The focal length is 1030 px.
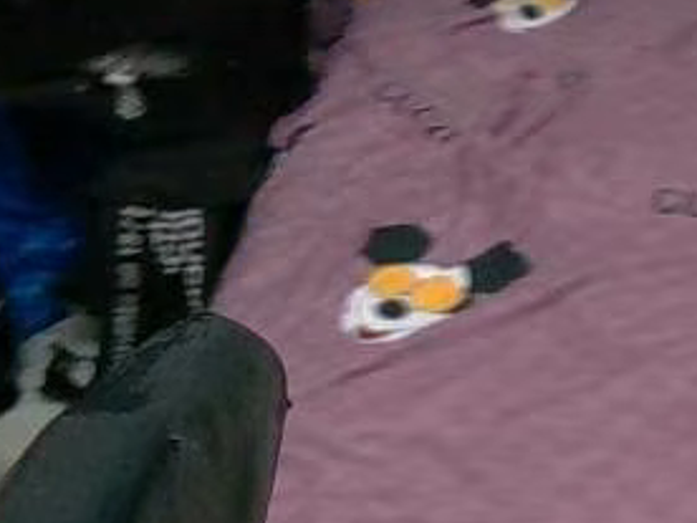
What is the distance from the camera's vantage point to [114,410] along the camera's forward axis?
3.10 inches

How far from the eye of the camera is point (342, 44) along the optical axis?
44.14 inches

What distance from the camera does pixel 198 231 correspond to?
3.815 ft

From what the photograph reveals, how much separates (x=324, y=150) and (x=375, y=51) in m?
0.170

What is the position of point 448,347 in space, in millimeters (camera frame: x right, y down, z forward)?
(66, 57, 683)

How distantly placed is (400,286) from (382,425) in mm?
147

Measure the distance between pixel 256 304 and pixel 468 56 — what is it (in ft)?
1.223

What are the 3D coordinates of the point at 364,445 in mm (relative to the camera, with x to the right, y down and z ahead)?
(10, 111, 622)

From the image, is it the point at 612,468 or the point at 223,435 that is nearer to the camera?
the point at 223,435

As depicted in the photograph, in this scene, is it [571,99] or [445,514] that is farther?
[571,99]

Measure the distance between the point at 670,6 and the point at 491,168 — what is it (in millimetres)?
319

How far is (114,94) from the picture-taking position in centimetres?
119.3

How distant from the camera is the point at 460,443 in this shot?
0.607m

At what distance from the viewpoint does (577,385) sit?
0.625m

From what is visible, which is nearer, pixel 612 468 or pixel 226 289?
pixel 612 468

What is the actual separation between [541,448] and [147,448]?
538 millimetres

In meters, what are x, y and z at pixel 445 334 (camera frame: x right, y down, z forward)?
(0.066, 0.050, 0.694)

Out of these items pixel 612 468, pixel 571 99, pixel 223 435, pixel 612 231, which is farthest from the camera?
pixel 571 99

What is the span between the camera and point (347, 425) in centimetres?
64.0

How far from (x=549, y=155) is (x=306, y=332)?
262 mm

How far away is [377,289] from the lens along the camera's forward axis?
0.759 meters

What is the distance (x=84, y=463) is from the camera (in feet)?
0.237

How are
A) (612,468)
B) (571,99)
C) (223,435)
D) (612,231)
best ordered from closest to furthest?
(223,435) → (612,468) → (612,231) → (571,99)
